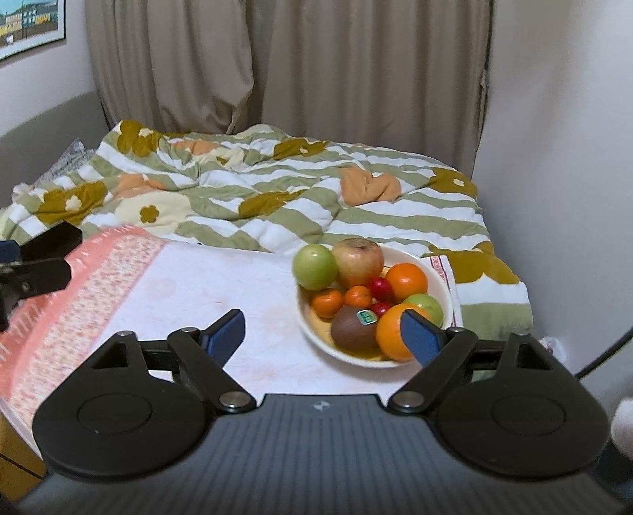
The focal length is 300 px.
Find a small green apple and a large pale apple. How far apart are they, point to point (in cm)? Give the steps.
Small green apple: pixel (315, 269), depth ≈ 33.8 cm
Large pale apple: pixel (359, 258), depth ≈ 35.7 cm
Gap in the image plane ≈ 5.4 cm
Depth gap = 35.7 - 33.8 = 1.9 cm
Total distance = sqrt(gap in the image plane^2 + depth gap^2) = sqrt(5.4^2 + 1.9^2) = 5.7 cm
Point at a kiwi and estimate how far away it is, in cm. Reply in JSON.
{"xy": [352, 331], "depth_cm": 30.2}
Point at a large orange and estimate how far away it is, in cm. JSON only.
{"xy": [407, 281], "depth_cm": 35.5}
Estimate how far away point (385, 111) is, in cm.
133.1
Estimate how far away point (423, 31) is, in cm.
102.9
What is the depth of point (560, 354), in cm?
51.8
